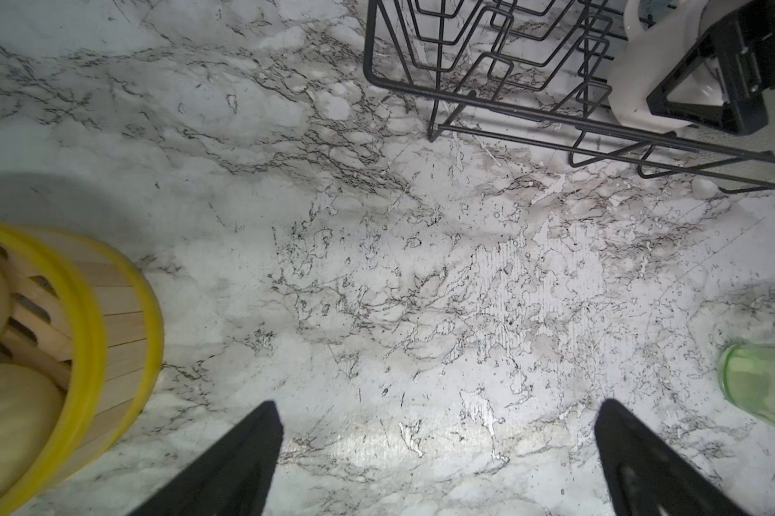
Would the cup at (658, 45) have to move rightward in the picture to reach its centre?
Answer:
no
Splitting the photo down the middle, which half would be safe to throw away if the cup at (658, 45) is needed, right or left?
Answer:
left
